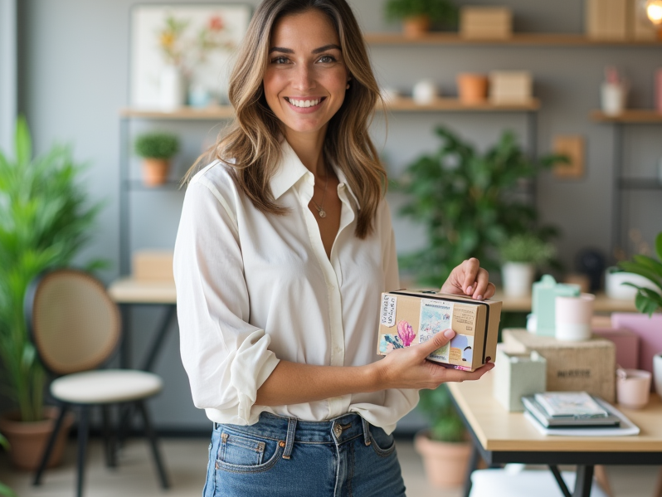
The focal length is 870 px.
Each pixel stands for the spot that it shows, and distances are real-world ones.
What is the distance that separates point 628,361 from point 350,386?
4.31ft

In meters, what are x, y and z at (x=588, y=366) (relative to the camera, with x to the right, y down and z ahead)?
(0.69, 0.32, 2.31)

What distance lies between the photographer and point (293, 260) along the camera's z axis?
1.49 m

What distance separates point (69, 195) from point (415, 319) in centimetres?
327

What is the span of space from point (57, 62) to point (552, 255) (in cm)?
286

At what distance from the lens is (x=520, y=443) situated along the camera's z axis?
198cm

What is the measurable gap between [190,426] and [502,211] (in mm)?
2129

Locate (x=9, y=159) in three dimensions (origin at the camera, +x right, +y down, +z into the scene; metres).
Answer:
(-1.69, -0.47, 4.62)

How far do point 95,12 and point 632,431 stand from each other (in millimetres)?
3814

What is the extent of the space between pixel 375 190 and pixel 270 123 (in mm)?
253

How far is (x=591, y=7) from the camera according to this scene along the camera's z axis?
455 cm

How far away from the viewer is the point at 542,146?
4771mm

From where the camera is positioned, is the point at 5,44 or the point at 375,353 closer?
the point at 375,353

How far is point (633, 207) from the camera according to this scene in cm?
479

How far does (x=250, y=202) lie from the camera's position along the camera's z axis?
1.51m

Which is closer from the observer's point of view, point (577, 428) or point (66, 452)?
point (577, 428)

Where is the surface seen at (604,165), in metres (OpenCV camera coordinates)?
(1.52, -0.46, 4.77)

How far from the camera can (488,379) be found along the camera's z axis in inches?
103

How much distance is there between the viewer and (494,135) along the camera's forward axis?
480 cm

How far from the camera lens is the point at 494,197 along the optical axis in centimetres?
421

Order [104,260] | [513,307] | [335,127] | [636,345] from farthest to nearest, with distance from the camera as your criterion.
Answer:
[104,260], [513,307], [636,345], [335,127]

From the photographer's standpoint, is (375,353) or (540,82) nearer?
(375,353)

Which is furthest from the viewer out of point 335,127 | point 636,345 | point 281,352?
point 636,345
